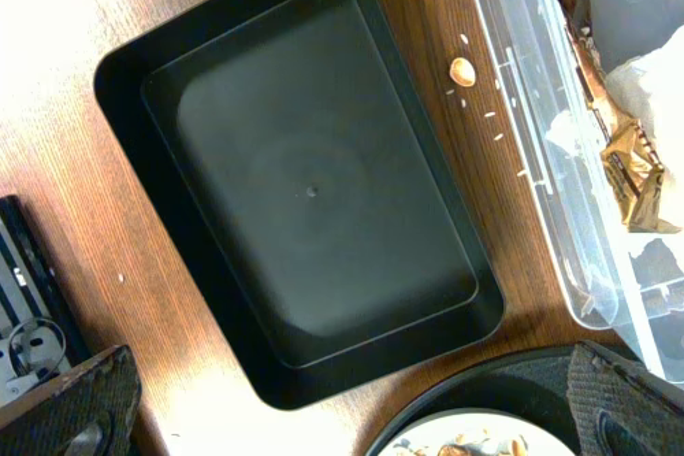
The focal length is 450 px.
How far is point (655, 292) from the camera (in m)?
0.321
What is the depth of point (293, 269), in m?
0.338
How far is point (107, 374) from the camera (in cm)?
8.3
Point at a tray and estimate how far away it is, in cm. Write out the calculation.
Position in the image: (260, 102)
Edge pixels: (174, 241), (431, 129)
Size in the image = sqrt((431 - 174)**2 + (241 - 129)**2) = 280 px
Real size ~ 19.4 cm
Depth = focal length * real size / size in the image = 450 * 19.4 / 280 = 31.2 cm
